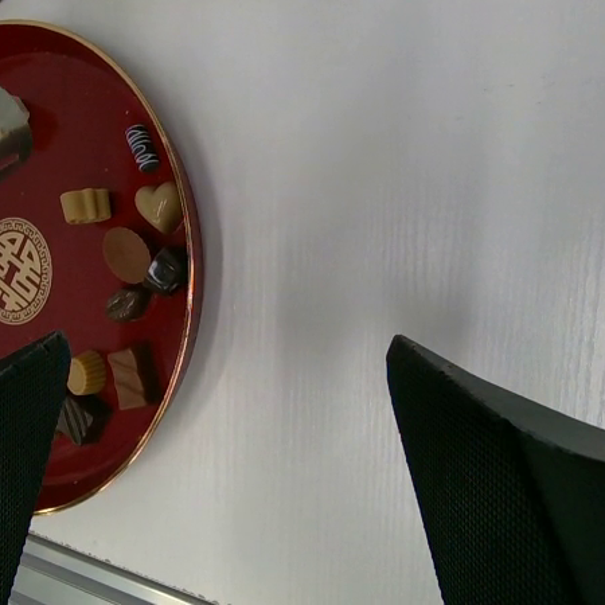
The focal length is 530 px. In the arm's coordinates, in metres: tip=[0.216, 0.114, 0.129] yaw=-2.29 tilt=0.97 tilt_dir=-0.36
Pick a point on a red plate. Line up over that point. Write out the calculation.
Red plate: pixel (82, 101)
Going straight down, the gripper lands at: (340, 322)
Gap right in the image ≈ -0.155 m
Gap up in the image ≈ 0.126 m
Image right, in the arm's axes = (cos(yaw), sin(yaw)) = (cos(-2.29), sin(-2.29)) = (-0.659, -0.752)
Image up, in the arm's axes = (-sin(yaw), cos(yaw)) = (0.752, -0.659)
Move = gap right * image right + gap up * image up = -0.155 * (-0.659, -0.752) + 0.126 * (0.752, -0.659) = (0.197, 0.034) m
New position = tip + move = (0.216, 0.114) + (0.197, 0.034) = (0.413, 0.148) m
Length of the move = sqrt(0.197^2 + 0.034^2) = 0.200 m
Lined up already (within 0.02 m)? 0.200 >= 0.02, so no
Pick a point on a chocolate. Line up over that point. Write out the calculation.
Chocolate: pixel (128, 303)
Going straight down, the gripper lands at: (340, 322)
Gap right in the image ≈ -0.115 m
Gap up in the image ≈ 0.007 m
Image right, in the arm's axes = (cos(yaw), sin(yaw)) = (cos(-2.29), sin(-2.29)) = (-0.659, -0.752)
Image up, in the arm's axes = (-sin(yaw), cos(yaw)) = (0.752, -0.659)
Move = gap right * image right + gap up * image up = -0.115 * (-0.659, -0.752) + 0.007 * (0.752, -0.659) = (0.081, 0.082) m
New position = tip + move = (0.216, 0.114) + (0.081, 0.082) = (0.297, 0.196) m
Length of the move = sqrt(0.081^2 + 0.082^2) = 0.115 m
Lined up already (within 0.02 m)? 0.115 >= 0.02, so no
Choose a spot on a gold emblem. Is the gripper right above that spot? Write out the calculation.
Gold emblem: pixel (14, 258)
Going straight down, the gripper lands at: (340, 322)
Gap right in the image ≈ -0.215 m
Gap up in the image ≈ 0.034 m
Image right, in the arm's axes = (cos(yaw), sin(yaw)) = (cos(-2.29), sin(-2.29)) = (-0.659, -0.752)
Image up, in the arm's axes = (-sin(yaw), cos(yaw)) = (0.752, -0.659)
Move = gap right * image right + gap up * image up = -0.215 * (-0.659, -0.752) + 0.034 * (0.752, -0.659) = (0.167, 0.139) m
New position = tip + move = (0.216, 0.114) + (0.167, 0.139) = (0.383, 0.253) m
Length of the move = sqrt(0.167^2 + 0.139^2) = 0.217 m
Lined up (within 0.02 m)? 0.217 >= 0.02, so no
